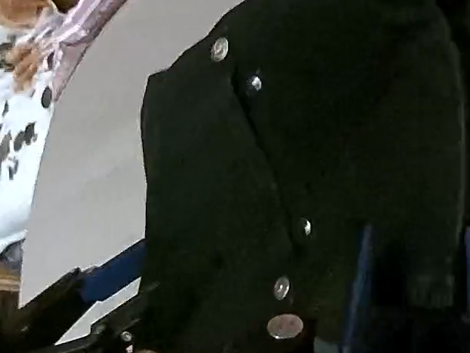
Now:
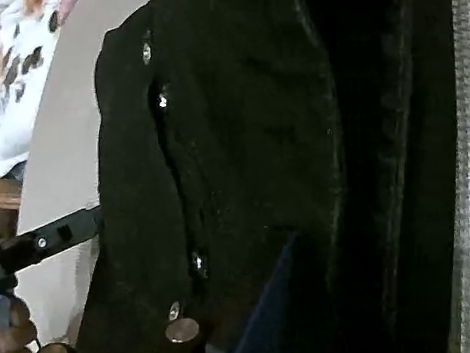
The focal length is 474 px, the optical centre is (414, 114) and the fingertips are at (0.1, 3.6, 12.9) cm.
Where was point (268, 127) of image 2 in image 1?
[375, 111]
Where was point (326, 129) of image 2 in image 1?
[452, 99]
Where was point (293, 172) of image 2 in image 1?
[409, 151]
